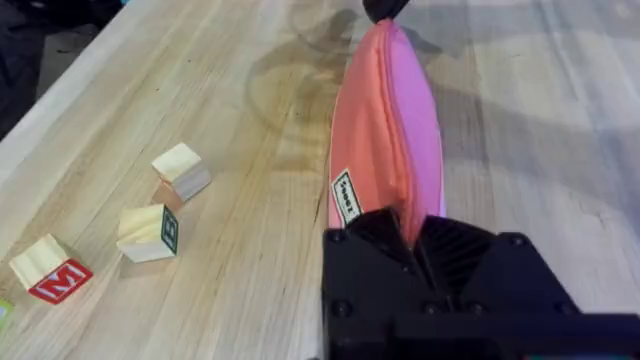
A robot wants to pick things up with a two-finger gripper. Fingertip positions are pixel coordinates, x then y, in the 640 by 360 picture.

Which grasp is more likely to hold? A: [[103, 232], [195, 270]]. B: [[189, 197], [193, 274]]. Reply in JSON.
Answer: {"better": "A", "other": "slips"}

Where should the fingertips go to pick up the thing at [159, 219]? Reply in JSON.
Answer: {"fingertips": [[157, 202], [161, 283]]}

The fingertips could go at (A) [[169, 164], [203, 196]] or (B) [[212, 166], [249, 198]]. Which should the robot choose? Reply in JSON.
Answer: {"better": "A", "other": "finger_hits_object"}

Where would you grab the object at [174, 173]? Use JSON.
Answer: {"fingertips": [[152, 193], [222, 170]]}

